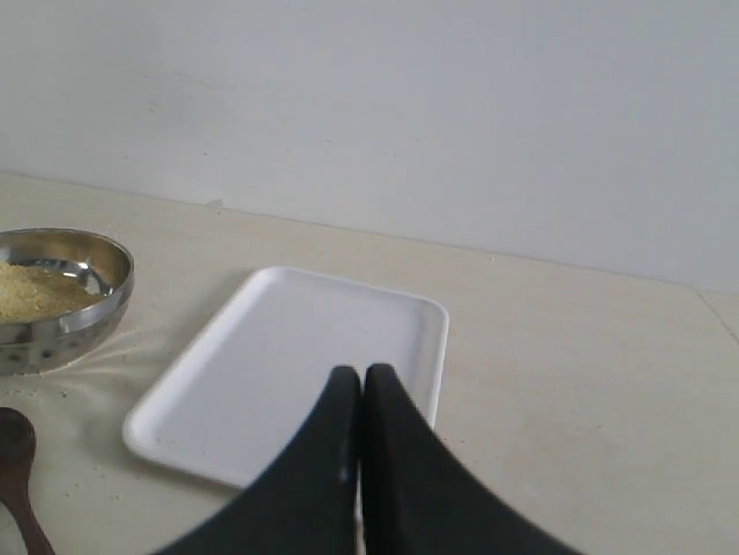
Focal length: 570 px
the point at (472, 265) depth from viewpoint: 26.0 inches
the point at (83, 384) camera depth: 16.1 inches
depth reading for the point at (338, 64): 24.1 inches
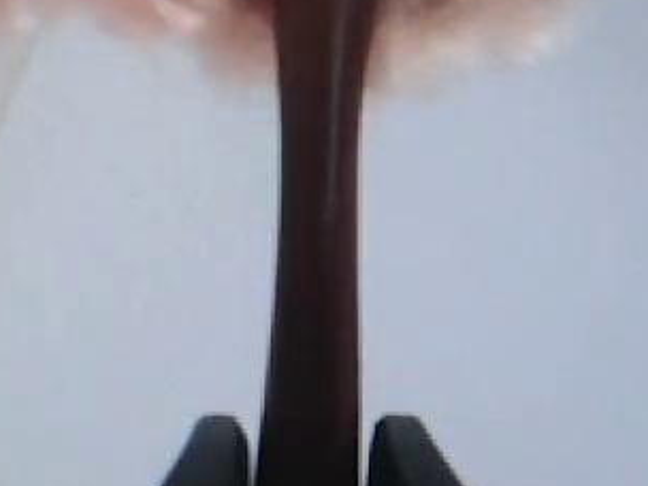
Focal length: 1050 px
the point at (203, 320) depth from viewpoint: 22.4 inches
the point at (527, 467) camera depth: 20.5 inches
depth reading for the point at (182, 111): 21.8 inches
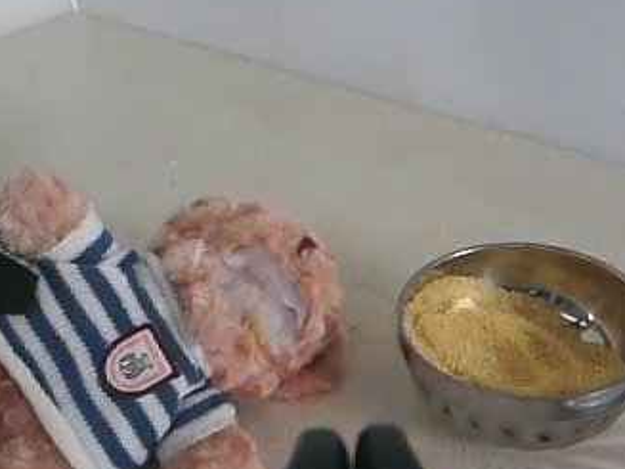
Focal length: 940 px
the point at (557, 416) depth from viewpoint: 17.9 inches
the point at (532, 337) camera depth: 20.9 inches
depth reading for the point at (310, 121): 34.9 inches
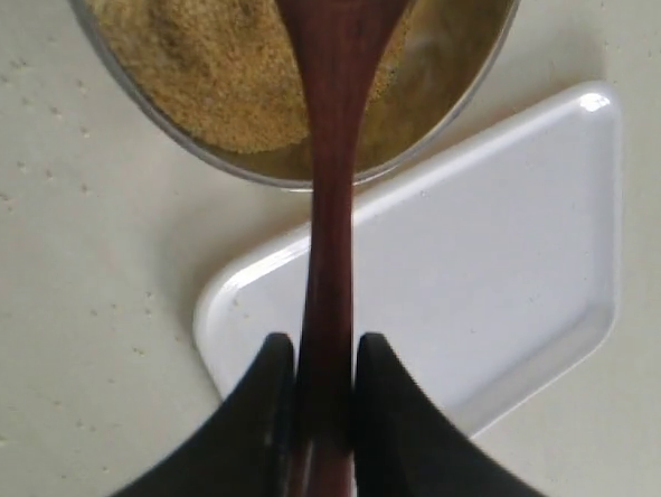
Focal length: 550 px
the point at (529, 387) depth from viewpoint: 14.9 inches
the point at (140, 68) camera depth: 5.7 inches
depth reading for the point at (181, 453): 2.9 inches
